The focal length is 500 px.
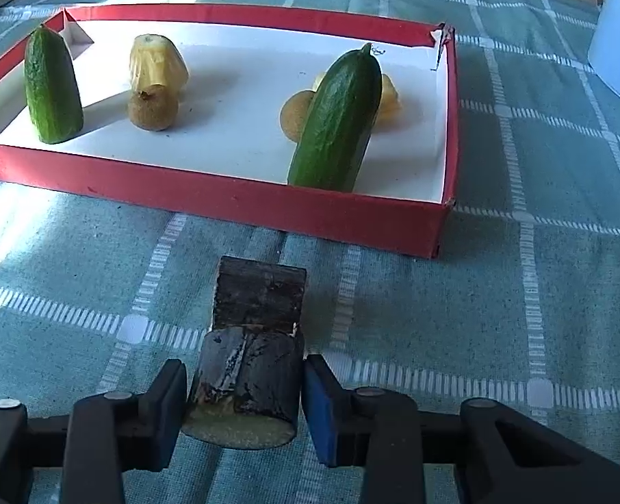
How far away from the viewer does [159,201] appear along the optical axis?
249mm

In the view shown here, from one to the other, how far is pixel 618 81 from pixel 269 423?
40.9 cm

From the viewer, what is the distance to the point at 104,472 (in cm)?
6.4

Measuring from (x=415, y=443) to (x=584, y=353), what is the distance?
17.5 cm

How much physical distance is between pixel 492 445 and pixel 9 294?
22.6 centimetres

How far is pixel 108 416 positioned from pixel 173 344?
0.127 metres

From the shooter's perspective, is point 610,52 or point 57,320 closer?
point 57,320

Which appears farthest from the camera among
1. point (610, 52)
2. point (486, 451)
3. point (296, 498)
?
point (610, 52)

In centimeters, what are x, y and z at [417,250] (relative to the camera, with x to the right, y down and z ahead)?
(5.0, 0.0, 23.6)

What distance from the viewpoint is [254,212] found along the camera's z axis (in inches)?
9.51

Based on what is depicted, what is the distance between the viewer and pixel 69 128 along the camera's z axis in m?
0.284

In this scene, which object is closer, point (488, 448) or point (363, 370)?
point (488, 448)

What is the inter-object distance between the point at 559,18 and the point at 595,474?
1.706ft

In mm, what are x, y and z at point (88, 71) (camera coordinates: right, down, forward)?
(-165, -138, 346)

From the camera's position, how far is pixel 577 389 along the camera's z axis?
0.200 meters

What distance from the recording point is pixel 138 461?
0.285 ft

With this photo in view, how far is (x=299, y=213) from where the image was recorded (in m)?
0.235

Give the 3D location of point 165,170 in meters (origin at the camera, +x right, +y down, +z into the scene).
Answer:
(-0.067, -0.038, 0.231)

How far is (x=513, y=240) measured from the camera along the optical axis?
0.253 metres

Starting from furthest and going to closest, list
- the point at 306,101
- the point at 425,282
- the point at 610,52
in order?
the point at 610,52 → the point at 306,101 → the point at 425,282

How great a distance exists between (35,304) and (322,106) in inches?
6.48

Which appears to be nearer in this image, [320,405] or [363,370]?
[320,405]

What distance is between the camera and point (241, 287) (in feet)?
0.617
